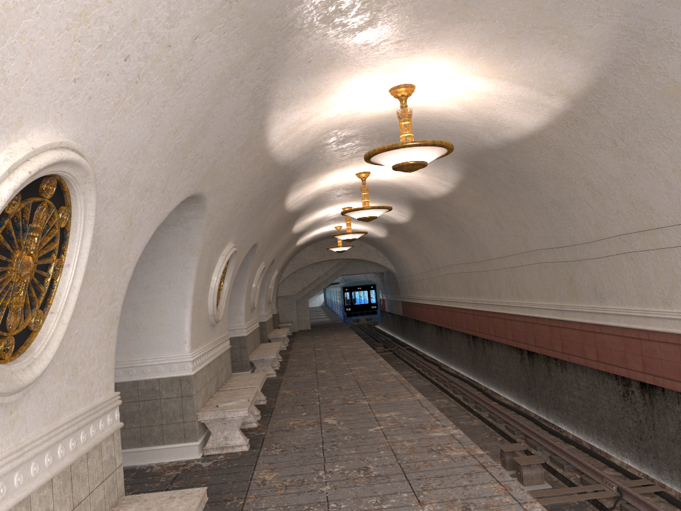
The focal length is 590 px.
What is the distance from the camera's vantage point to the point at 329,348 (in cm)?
1821

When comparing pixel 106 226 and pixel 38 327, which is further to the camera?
pixel 106 226

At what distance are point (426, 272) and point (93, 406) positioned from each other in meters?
16.6

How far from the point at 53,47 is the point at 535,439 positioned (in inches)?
366

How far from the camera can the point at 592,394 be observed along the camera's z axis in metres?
9.13

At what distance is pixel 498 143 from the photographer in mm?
8098

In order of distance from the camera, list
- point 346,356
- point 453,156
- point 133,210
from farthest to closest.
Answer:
point 346,356 → point 453,156 → point 133,210

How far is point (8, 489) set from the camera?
8.94ft

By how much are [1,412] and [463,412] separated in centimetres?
1141

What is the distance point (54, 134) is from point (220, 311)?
21.1 feet

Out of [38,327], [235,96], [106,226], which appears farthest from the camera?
[235,96]

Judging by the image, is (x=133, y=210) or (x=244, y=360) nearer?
(x=133, y=210)

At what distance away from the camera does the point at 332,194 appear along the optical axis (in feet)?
43.8

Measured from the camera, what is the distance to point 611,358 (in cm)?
824

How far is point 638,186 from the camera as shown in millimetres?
6507

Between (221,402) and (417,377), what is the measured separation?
449 inches

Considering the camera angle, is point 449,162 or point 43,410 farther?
point 449,162

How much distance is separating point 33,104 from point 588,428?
30.5ft

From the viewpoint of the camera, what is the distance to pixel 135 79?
121 inches

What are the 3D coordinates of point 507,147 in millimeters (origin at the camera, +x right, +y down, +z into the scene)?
(2282, -1480, 8077)

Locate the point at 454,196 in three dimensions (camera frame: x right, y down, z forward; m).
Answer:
(2.26, -1.17, 11.69)

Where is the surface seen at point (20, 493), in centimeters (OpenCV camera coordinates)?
(-153, 114, 282)

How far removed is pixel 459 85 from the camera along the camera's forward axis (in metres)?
6.57
